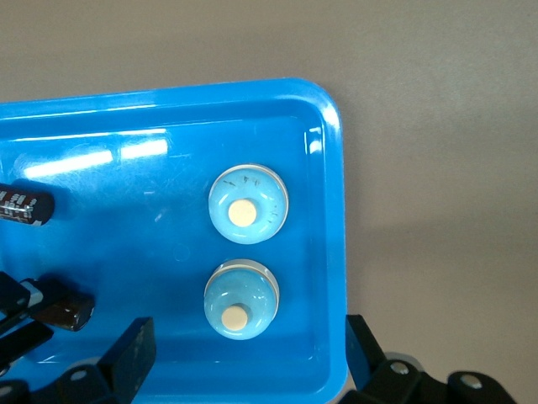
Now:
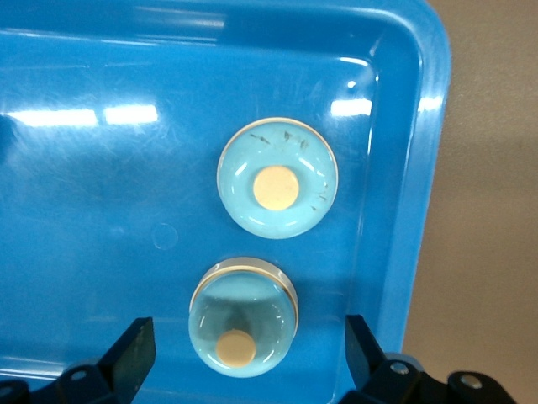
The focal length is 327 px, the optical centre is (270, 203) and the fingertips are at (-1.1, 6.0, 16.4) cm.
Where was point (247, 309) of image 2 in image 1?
[239, 292]
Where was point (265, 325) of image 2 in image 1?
[252, 301]
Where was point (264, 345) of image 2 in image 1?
[253, 314]
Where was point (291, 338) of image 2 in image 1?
[272, 309]
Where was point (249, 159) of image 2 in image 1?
[224, 197]
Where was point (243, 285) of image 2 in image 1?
[235, 278]
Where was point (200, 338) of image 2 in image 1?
[212, 316]
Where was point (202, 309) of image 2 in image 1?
[211, 297]
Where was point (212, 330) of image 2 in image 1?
[218, 309]
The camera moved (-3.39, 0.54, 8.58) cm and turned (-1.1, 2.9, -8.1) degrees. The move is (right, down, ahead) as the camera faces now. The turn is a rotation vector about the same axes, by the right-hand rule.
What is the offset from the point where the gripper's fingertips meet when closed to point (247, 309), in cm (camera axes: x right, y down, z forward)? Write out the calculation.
In image 1: (239, 292)
Lens distortion: small
Corrected for the turn = (239, 292) rotated by (1.1, -2.9, 8.1) degrees = (211, 279)
Disparity in x = 211 − 247 = -36 px
Pixels from centre = 211 − 270 = -59 px
Depth = (focal length × move right − pixels from centre × move ahead) / disparity = (327 × (-3.39) − (-59) × 8.58) / (-36) = (-1108.53 − (-506.22)) / (-36) = -602.31 / (-36) = 16.7 cm
Right of the camera = (x − centre x) × depth / focal length = (247 − 270) × 16.7 / 327 = -1.2 cm
Down from the camera = (y − centre y) × depth / focal length = (309 − 203) × 16.7 / 327 = 5.4 cm
From the fingertips = (right, down, depth) − fingertips = (-1.2, 5.4, 16.7) − (-1.1, 6.0, 16.4) = (-0.1, -0.6, 0.3) cm
Would the fingertips close on that exact spot? yes
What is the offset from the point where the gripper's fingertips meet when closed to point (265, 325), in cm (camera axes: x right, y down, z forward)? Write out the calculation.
In image 1: (252, 301)
Lens distortion: small
Corrected for the turn = (252, 301) rotated by (1.1, -2.9, 8.1) degrees = (222, 290)
Disparity in x = 222 − 265 = -43 px
Pixels from centre = 222 − 270 = -48 px
Depth = (focal length × move right − pixels from centre × move ahead) / disparity = (327 × (-3.39) − (-48) × 8.58) / (-43) = (-1108.53 − (-411.84)) / (-43) = -696.69 / (-43) = 16.2 cm
Right of the camera = (x − centre x) × depth / focal length = (265 − 270) × 16.2 / 327 = -0.2 cm
Down from the camera = (y − centre y) × depth / focal length = (325 − 203) × 16.2 / 327 = 6.0 cm
From the fingertips = (right, down, depth) − fingertips = (-0.2, 6.0, 16.2) − (-1.1, 6.0, 16.4) = (0.9, 0.0, -0.2) cm
Would the fingertips close on that exact spot? yes
